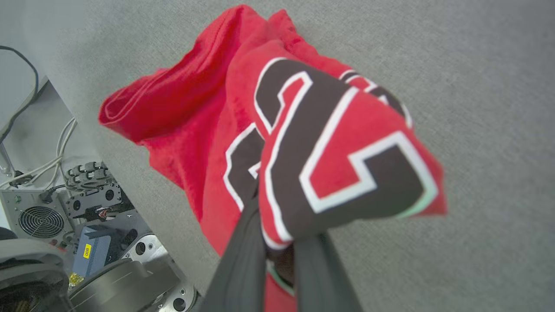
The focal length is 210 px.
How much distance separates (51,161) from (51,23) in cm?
61.3

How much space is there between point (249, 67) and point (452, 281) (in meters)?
0.215

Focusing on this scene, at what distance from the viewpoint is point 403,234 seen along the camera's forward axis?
16.8 centimetres

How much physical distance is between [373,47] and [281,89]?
16.0cm

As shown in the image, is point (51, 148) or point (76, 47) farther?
point (51, 148)

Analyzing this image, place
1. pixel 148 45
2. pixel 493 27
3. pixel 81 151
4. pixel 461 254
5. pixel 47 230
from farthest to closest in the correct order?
pixel 81 151 → pixel 47 230 → pixel 148 45 → pixel 493 27 → pixel 461 254

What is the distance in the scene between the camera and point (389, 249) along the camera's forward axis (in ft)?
0.556

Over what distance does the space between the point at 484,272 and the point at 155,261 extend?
0.530m

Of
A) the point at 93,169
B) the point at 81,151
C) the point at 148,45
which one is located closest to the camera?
the point at 148,45

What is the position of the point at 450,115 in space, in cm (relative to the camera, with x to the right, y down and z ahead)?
(14.7, -3.2, 17.4)

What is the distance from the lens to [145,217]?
0.249 metres

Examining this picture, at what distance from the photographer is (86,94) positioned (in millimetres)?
288

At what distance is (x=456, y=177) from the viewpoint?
0.166m

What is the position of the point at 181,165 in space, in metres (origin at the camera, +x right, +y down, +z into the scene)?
(-0.079, 0.011, 0.178)

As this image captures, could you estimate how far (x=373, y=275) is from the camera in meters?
0.170

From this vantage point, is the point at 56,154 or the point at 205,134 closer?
the point at 205,134

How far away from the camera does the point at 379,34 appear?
0.200 metres

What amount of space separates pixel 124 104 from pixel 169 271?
1.262 ft

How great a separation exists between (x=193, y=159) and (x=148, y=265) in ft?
1.343

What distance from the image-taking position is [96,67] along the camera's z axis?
0.931 feet

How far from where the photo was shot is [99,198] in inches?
18.92

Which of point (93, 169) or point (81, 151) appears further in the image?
point (81, 151)

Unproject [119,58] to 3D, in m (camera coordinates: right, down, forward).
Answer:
(-0.205, -0.124, 0.272)
